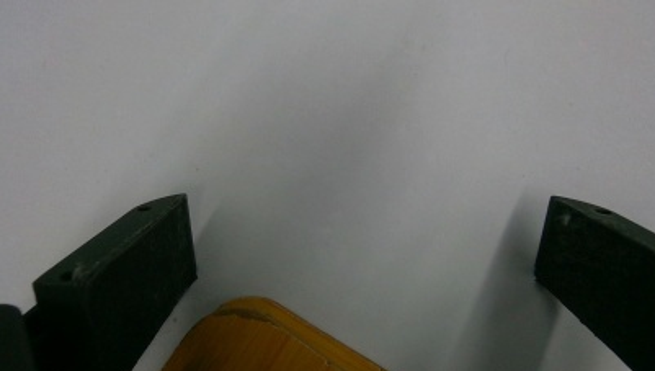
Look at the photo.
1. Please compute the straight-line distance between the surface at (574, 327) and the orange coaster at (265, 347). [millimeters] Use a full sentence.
The estimated distance from the orange coaster at (265, 347) to the surface at (574, 327) is 79 mm.
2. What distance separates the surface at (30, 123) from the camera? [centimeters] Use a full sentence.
From the lens, the surface at (30, 123) is about 10.8 cm away.
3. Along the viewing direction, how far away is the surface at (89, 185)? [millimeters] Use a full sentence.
Looking through the camera, the surface at (89, 185) is about 103 mm away.
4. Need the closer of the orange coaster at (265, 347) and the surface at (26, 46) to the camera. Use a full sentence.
Of the orange coaster at (265, 347) and the surface at (26, 46), the lower depth value goes to the orange coaster at (265, 347).
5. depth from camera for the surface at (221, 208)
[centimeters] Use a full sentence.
The z-distance from the camera to the surface at (221, 208) is 10.1 cm.
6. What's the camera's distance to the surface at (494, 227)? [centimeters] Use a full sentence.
The z-distance from the camera to the surface at (494, 227) is 9.8 cm.
